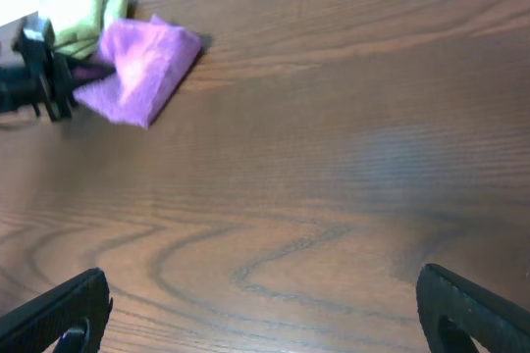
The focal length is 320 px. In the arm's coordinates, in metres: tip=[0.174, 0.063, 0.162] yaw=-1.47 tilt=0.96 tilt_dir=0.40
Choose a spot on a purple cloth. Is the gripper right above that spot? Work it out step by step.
Purple cloth: pixel (151, 49)
Where the gripper would land: (347, 318)
Gap right in the image ≈ -0.206 m
Gap up in the image ≈ 0.321 m
Image right, in the arm's axes = (cos(yaw), sin(yaw)) = (cos(-1.47), sin(-1.47)) = (0.101, -0.995)
Image up, in the arm's axes = (-sin(yaw), cos(yaw)) = (0.995, 0.101)
Move = gap right × image right + gap up × image up = -0.206 × (0.101, -0.995) + 0.321 × (0.995, 0.101) = (0.299, 0.237) m
New position = tip + move = (0.174, 0.063) + (0.299, 0.237) = (0.473, 0.300) m
Distance to move = √(0.299² + 0.237²) = 0.382 m
Lined up (within 0.02 m)? 0.382 ≥ 0.02, so no
